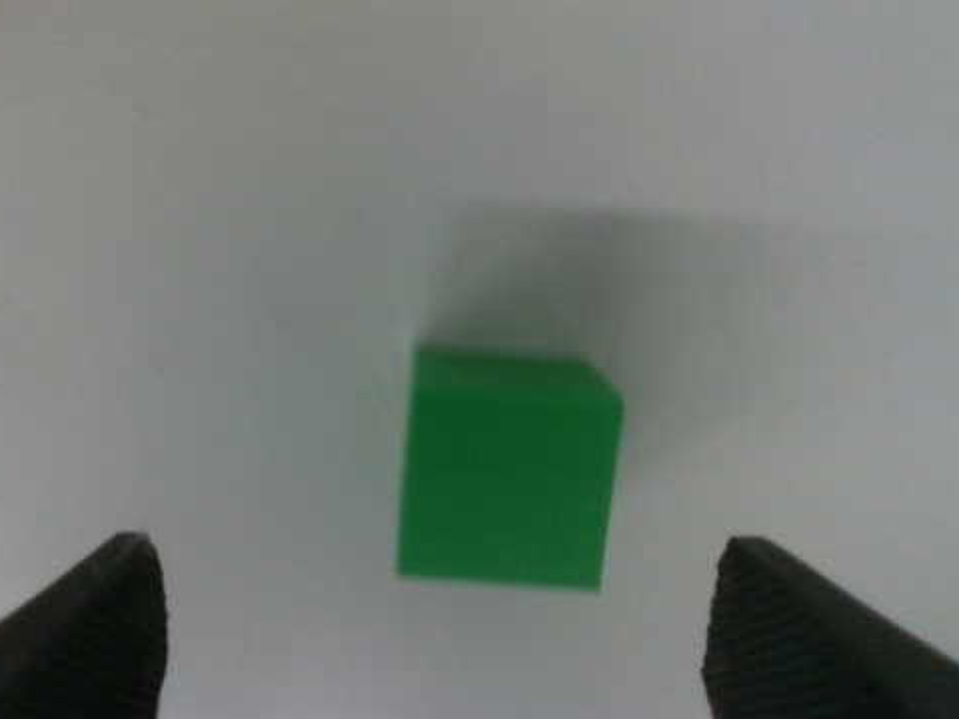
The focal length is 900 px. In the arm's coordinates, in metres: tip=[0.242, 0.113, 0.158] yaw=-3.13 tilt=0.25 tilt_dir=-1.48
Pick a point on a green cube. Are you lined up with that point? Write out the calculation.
Green cube: pixel (510, 468)
Where the gripper would land: (422, 474)
Gap right in the picture ≈ 0.019 m
Gap up in the picture ≈ 0.002 m
Picture right, in the arm's axes = (cos(yaw), sin(yaw)) = (cos(-3.13), sin(-3.13)) = (-1.000, -0.012)
Picture up, in the arm's axes = (-sin(yaw), cos(yaw)) = (0.012, -1.000)
Move = gap right × picture right + gap up × picture up = 0.019 × (-1.000, -0.012) + 0.002 × (0.012, -1.000) = (-0.019, -0.002) m
New position = tip + move = (0.242, 0.113) + (-0.019, -0.002) = (0.223, 0.111) m
Distance to move = √((-0.019)² + (-0.002)²) = 0.019 m
Lined up (within 0.02 m)? 0.019 < 0.02, so yes
